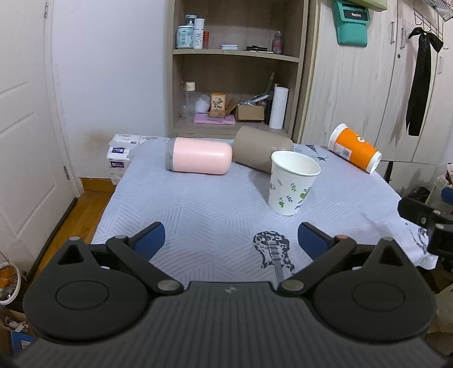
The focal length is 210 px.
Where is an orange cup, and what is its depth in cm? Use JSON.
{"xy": [355, 148], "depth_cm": 44.8}
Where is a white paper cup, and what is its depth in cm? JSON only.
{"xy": [292, 183], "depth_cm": 27.4}
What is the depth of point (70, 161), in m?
1.162
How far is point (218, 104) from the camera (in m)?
0.924
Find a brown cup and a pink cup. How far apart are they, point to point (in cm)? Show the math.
Brown cup: at (260, 149), depth: about 38.3 cm
Pink cup: at (200, 156), depth: about 36.1 cm
Gap across the image: about 10.9 cm
Depth gap = 38.3 - 36.1 = 2.2 cm
Distance = sqrt(gap across the image^2 + depth gap^2) = sqrt(10.9^2 + 2.2^2) = 11.1 cm
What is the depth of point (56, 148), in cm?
102.0
